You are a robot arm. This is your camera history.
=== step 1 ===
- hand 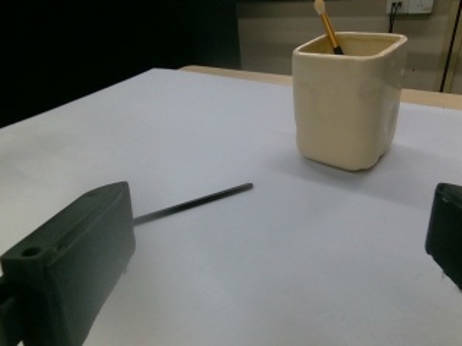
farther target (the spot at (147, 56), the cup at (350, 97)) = the spot at (147, 56)
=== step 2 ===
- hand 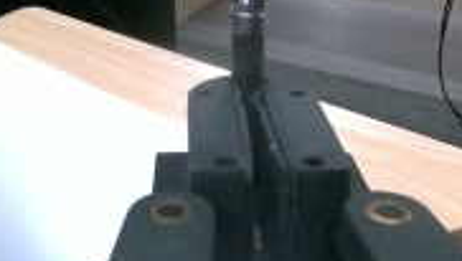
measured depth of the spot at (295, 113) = 10 cm
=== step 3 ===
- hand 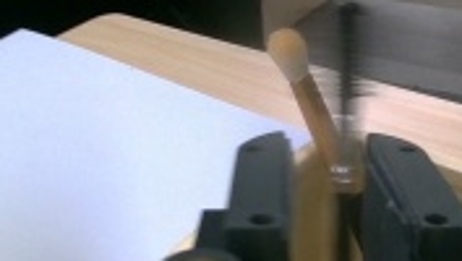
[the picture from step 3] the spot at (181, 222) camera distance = 31 cm
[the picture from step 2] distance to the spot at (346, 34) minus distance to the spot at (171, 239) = 159 cm
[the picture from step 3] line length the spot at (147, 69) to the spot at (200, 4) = 102 cm
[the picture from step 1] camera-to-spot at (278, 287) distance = 21 cm
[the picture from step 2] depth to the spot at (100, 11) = 154 cm
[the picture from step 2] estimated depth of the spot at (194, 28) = 196 cm
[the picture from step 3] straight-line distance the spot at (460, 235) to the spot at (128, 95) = 39 cm
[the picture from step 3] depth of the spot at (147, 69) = 52 cm
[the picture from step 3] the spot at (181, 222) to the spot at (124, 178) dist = 6 cm
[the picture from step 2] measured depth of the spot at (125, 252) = 6 cm
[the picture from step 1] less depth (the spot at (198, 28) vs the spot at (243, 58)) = the spot at (198, 28)
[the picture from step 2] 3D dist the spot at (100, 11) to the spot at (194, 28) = 49 cm
